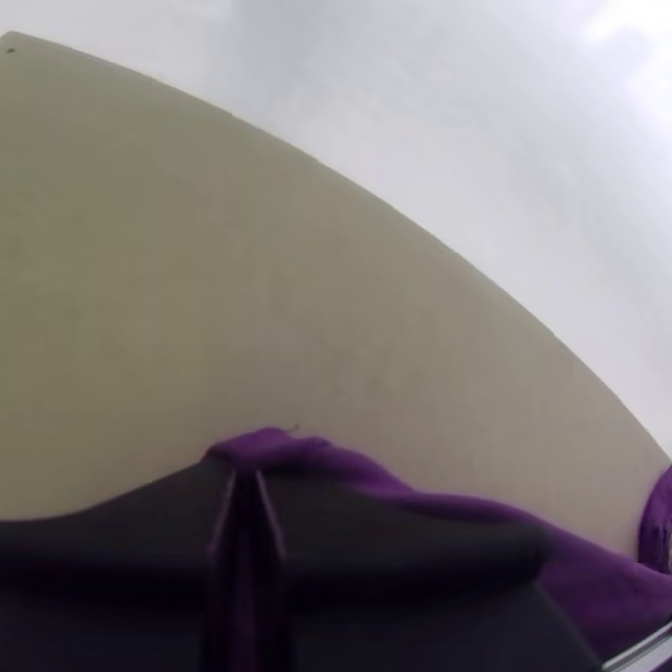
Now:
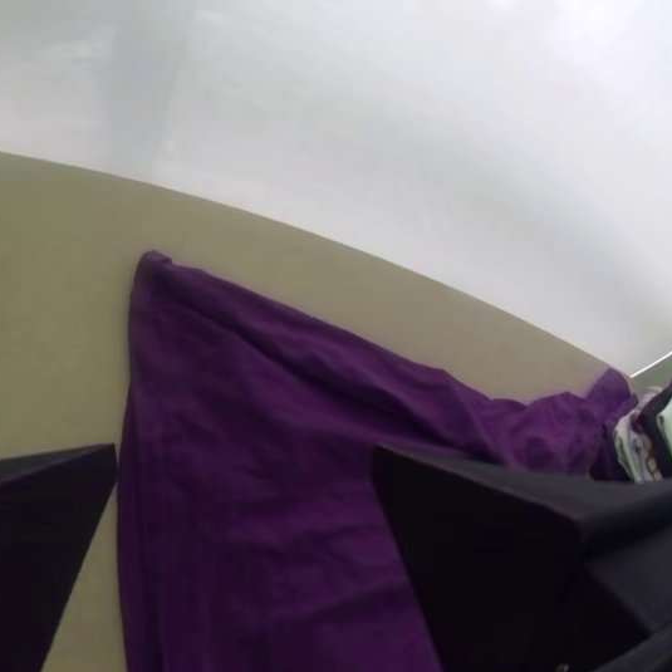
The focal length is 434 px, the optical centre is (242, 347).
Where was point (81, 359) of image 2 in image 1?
[191, 402]
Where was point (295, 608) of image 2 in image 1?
out of view
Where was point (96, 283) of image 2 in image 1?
[223, 280]
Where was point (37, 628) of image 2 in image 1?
on the gripper
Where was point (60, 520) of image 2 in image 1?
on the gripper
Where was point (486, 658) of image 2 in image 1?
on the gripper
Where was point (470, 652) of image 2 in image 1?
on the gripper
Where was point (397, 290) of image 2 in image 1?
[542, 356]
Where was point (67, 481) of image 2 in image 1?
on the gripper
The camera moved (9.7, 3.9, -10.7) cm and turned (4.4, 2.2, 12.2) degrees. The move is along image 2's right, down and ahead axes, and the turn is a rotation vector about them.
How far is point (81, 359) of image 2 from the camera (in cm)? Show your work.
Same point in image 1: (191, 402)
Lens distortion: too large to triangulate
Estimated depth ≈ 31.3 cm
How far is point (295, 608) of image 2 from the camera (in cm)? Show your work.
Same point in image 1: out of view, so can't triangulate
Estimated depth ≈ 26.4 cm
